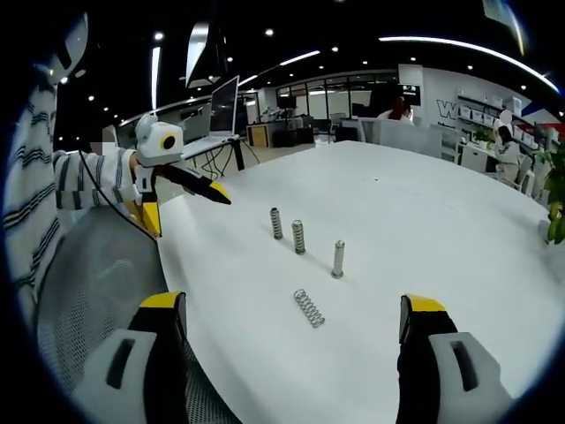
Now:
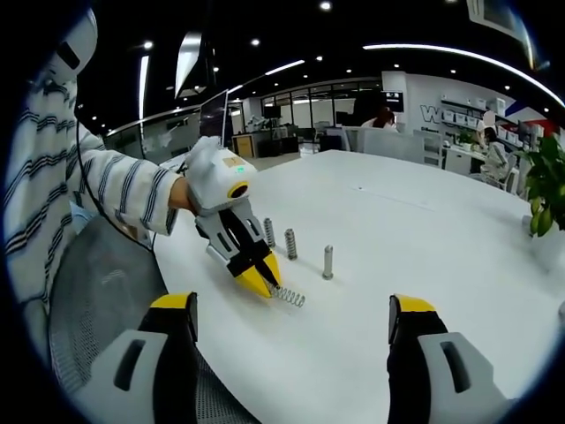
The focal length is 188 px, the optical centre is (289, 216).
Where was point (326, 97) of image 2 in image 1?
[342, 89]
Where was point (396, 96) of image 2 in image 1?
[413, 89]
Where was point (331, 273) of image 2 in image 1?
[341, 271]
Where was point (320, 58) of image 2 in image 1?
[335, 49]
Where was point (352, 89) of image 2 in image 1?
[369, 81]
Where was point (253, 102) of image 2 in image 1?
[268, 93]
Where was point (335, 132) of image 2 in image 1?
[350, 123]
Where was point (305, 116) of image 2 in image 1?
[321, 107]
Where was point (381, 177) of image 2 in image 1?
[397, 170]
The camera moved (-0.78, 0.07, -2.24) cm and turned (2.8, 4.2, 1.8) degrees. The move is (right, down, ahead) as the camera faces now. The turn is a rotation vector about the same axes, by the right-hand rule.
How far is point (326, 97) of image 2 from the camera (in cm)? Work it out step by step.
In image 1: (342, 89)
Lens distortion: too large to triangulate
Estimated depth: about 504.1 cm
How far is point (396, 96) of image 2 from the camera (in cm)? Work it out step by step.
In image 1: (413, 89)
Lens distortion: too large to triangulate
Estimated depth: about 229.4 cm
